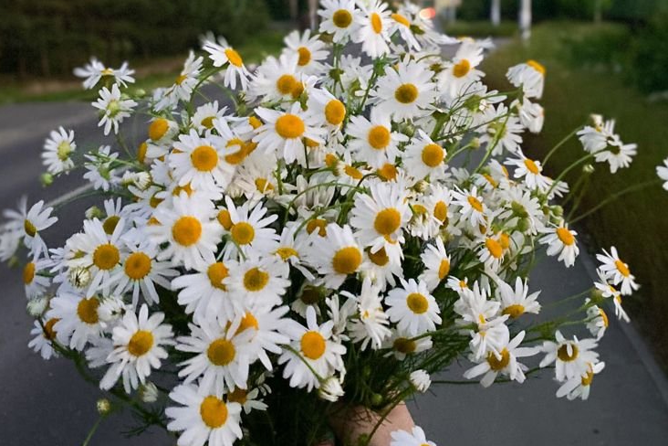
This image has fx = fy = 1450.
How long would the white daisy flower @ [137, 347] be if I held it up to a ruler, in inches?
2.0
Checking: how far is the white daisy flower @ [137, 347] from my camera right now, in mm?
800
